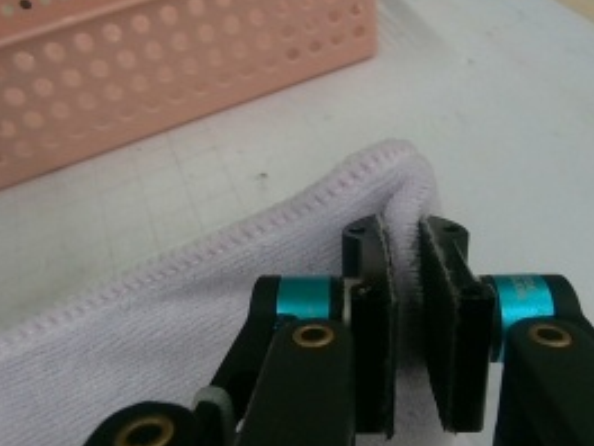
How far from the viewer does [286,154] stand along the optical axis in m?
0.285

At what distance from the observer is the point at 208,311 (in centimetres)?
12.1

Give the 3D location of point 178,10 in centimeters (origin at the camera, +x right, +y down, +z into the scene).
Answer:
(-6.1, -11.2, 26.9)

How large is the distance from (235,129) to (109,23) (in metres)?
0.085

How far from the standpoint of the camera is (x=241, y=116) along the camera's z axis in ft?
1.036

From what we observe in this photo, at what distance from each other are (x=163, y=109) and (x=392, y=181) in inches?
8.79

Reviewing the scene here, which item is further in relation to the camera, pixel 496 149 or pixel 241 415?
pixel 496 149

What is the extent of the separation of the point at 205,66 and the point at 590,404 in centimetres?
28.3

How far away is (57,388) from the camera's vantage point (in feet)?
0.391

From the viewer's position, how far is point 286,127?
30.0cm

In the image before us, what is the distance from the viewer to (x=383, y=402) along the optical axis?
0.078 metres

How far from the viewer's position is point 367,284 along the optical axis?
0.269ft

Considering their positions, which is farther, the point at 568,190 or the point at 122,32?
the point at 122,32

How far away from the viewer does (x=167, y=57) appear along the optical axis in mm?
286

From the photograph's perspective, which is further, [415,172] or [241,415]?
[415,172]

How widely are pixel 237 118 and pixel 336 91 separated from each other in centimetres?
6.5

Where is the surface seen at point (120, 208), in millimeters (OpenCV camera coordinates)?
(-96, -8, 282)

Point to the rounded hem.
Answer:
(403, 210)
